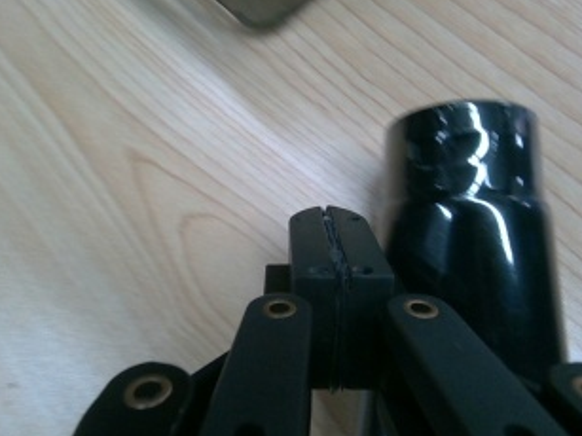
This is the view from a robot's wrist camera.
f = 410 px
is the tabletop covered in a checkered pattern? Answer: no, it has wood grain
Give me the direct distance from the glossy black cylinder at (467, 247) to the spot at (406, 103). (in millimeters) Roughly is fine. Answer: 75 mm
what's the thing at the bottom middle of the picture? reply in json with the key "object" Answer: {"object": "robot gripper"}
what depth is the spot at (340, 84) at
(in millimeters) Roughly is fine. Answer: 142 mm
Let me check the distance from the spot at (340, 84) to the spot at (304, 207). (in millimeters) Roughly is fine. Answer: 46 mm
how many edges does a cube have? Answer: a cube has 12 edges.
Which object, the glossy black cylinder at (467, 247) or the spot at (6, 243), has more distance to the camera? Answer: The spot at (6, 243)
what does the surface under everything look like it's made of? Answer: it looks like light-coloured wood, or a wood-look laminate.
